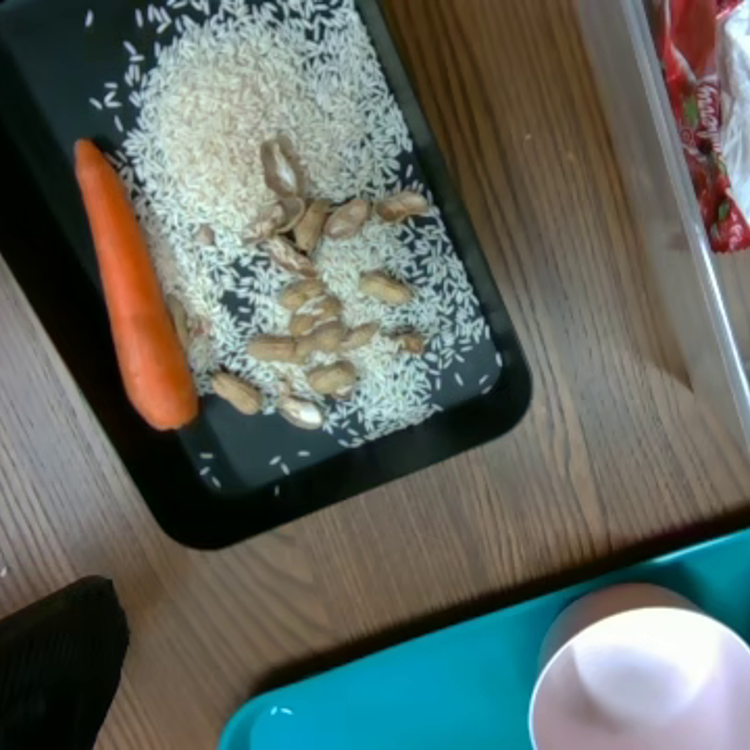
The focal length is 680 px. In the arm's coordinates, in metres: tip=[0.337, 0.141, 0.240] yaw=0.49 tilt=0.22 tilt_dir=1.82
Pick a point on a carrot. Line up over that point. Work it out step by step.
Carrot: pixel (157, 382)
Where the gripper would land: (420, 328)
Error right in the image: about -0.121 m
Error up in the image: about -0.021 m
Image right, in the arm's axes = (cos(yaw), sin(yaw)) = (cos(0.49), sin(0.49)) = (0.882, 0.471)
Image up, in the arm's axes = (-sin(yaw), cos(yaw)) = (-0.471, 0.882)
Move = error right * image right + error up * image up = -0.121 * (0.882, 0.471) + (-0.021) * (-0.471, 0.882) = (-0.097, -0.076) m
New position = tip + move = (0.337, 0.141) + (-0.097, -0.076) = (0.240, 0.065) m
Distance to move = sqrt((-0.097)^2 + (-0.076)^2) = 0.123 m
Lined up before the move (within 0.02 m)? 0.123 >= 0.02, so no
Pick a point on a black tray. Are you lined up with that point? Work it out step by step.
Black tray: pixel (9, 115)
Where the gripper would land: (420, 328)
Error right in the image: about -0.183 m
Error up in the image: about 0.097 m
Image right, in the arm's axes = (cos(yaw), sin(yaw)) = (cos(0.49), sin(0.49)) = (0.882, 0.471)
Image up, in the arm's axes = (-sin(yaw), cos(yaw)) = (-0.471, 0.882)
Move = error right * image right + error up * image up = -0.183 * (0.882, 0.471) + 0.097 * (-0.471, 0.882) = (-0.207, -0.001) m
New position = tip + move = (0.337, 0.141) + (-0.207, -0.001) = (0.130, 0.140) m
Distance to move = sqrt((-0.207)^2 + (-0.001)^2) = 0.207 m
Lined up (within 0.02 m)? 0.207 >= 0.02, so no
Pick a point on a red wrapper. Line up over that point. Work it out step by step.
Red wrapper: pixel (680, 32)
Where the gripper would land: (420, 328)
Error right in the image: about 0.105 m
Error up in the image: about 0.129 m
Image right, in the arm's axes = (cos(yaw), sin(yaw)) = (cos(0.49), sin(0.49)) = (0.882, 0.471)
Image up, in the arm's axes = (-sin(yaw), cos(yaw)) = (-0.471, 0.882)
Move = error right * image right + error up * image up = 0.105 * (0.882, 0.471) + 0.129 * (-0.471, 0.882) = (0.032, 0.163) m
New position = tip + move = (0.337, 0.141) + (0.032, 0.163) = (0.369, 0.304) m
Distance to move = sqrt(0.032^2 + 0.163^2) = 0.166 m
Lined up before the move (within 0.02 m)? 0.166 >= 0.02, so no
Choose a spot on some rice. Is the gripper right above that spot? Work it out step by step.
Rice: pixel (267, 71)
Where the gripper would land: (420, 328)
Error right in the image: about -0.068 m
Error up in the image: about 0.115 m
Image right, in the arm's axes = (cos(yaw), sin(yaw)) = (cos(0.49), sin(0.49)) = (0.882, 0.471)
Image up, in the arm's axes = (-sin(yaw), cos(yaw)) = (-0.471, 0.882)
Move = error right * image right + error up * image up = -0.068 * (0.882, 0.471) + 0.115 * (-0.471, 0.882) = (-0.114, 0.069) m
New position = tip + move = (0.337, 0.141) + (-0.114, 0.069) = (0.223, 0.210) m
Distance to move = sqrt((-0.114)^2 + 0.069^2) = 0.133 m
Lined up (within 0.02 m)? 0.133 >= 0.02, so no
